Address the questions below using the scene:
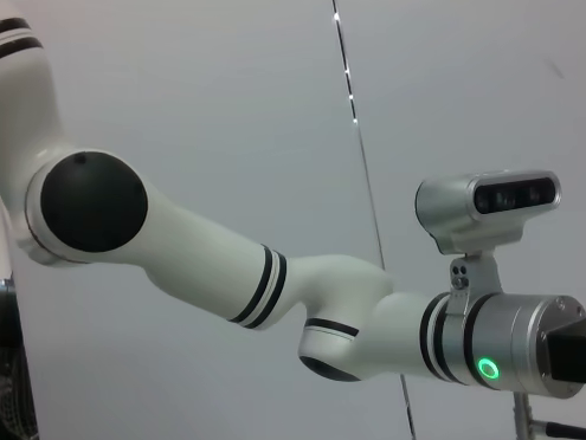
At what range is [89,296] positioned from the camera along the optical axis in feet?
2.78

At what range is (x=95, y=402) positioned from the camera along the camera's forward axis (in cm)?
83.8

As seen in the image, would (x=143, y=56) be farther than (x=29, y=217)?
Yes

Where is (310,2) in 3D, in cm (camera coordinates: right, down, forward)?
(2.2, -26.2, 87.1)

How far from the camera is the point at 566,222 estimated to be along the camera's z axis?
0.86m

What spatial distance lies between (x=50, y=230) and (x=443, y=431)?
559 millimetres

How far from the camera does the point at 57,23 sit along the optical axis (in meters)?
0.87

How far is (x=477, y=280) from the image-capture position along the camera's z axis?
0.49 metres

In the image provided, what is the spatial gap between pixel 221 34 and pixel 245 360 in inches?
15.30

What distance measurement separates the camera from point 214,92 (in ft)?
2.84

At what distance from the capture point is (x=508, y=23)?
872 millimetres

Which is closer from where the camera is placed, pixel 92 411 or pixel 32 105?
pixel 32 105

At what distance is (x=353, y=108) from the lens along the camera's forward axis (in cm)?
86.5

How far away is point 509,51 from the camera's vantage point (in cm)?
87.1

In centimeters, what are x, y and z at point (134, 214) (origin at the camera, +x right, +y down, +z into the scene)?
(-10.4, -0.3, 47.7)

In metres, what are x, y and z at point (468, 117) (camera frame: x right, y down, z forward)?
(0.213, -0.124, 0.866)

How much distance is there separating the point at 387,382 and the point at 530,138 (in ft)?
1.12

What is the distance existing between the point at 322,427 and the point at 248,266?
1.251 ft

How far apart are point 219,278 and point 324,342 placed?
10.6 cm

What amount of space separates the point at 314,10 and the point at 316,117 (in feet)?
0.43

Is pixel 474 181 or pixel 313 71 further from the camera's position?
pixel 313 71
